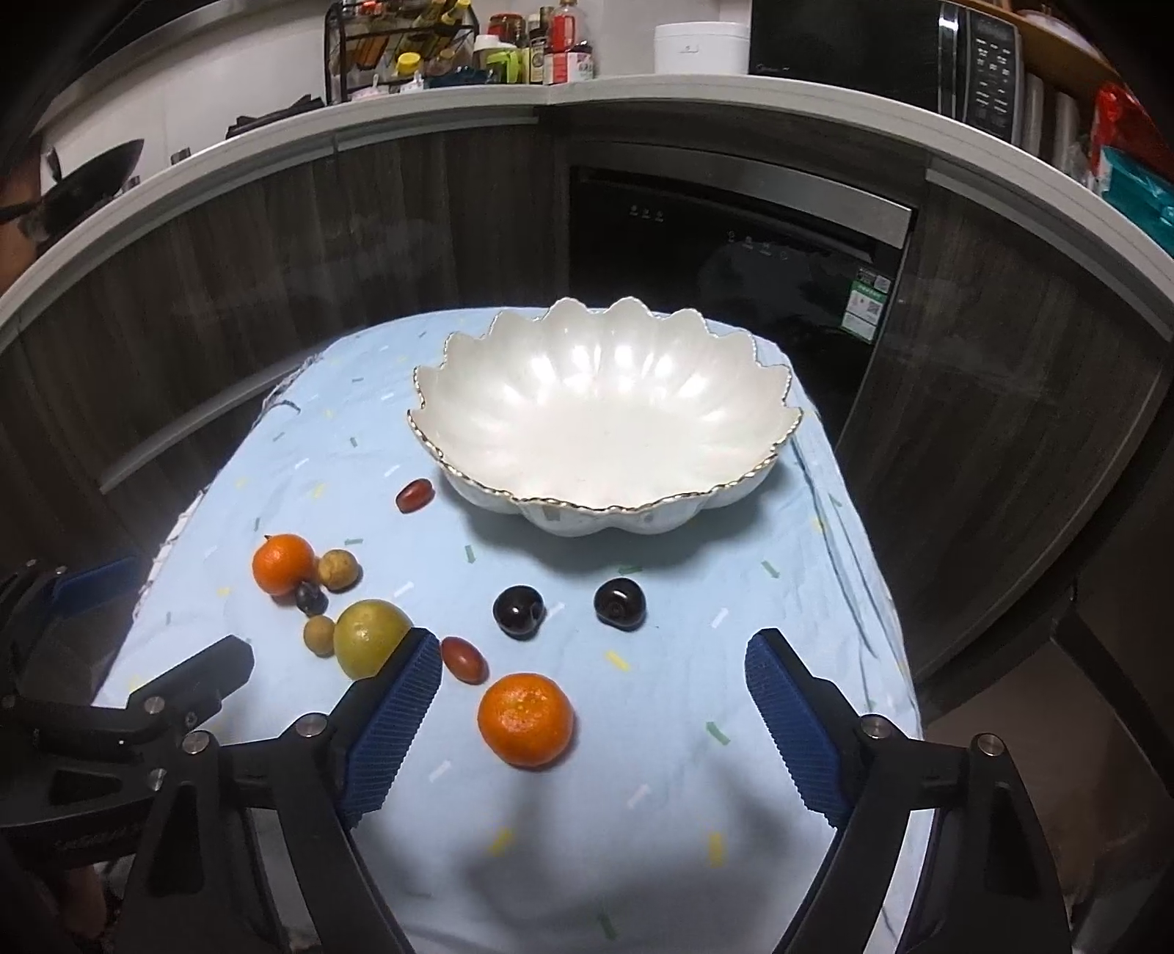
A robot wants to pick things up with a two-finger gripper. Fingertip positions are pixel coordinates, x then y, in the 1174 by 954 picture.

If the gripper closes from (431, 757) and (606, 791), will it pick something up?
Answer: No

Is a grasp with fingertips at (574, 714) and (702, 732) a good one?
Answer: No

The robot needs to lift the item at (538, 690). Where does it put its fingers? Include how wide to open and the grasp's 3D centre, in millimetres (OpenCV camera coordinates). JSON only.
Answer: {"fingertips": [[470, 756], [589, 698]], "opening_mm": 65, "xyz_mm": [-30, 106, 194]}

